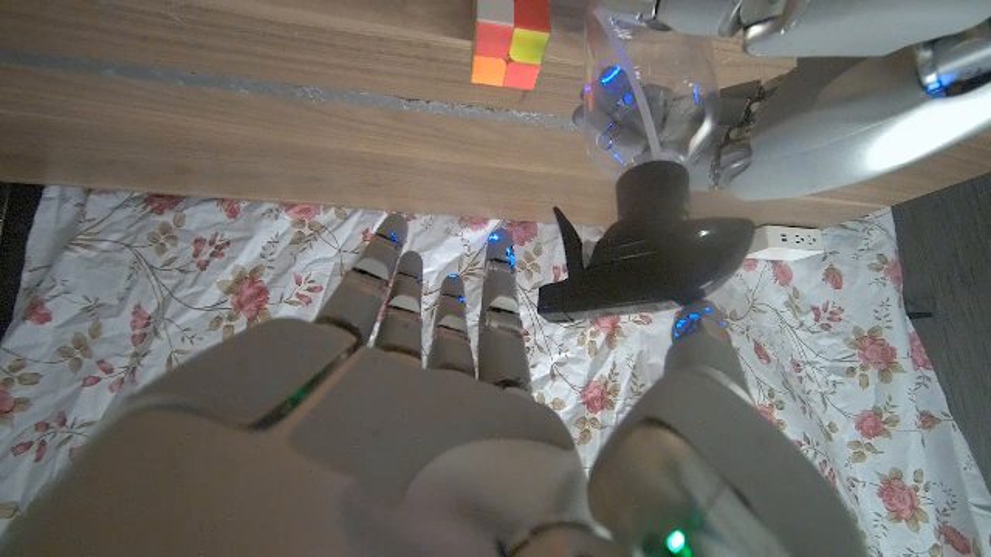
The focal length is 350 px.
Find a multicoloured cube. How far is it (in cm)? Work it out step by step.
Location: (524, 39)
Endpoints: (476, 41), (546, 45)
Size in pixels = sqrt((546 - 476)^2 + (45 - 41)^2) = 70 px
Physical size ≈ 4.7 cm
Distance from the camera = focal length * physical size / size in pixels = 350 * 4.7 / 70 = 23.5 cm
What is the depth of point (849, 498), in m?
0.63
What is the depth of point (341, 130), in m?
0.39
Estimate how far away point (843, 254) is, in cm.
71.9
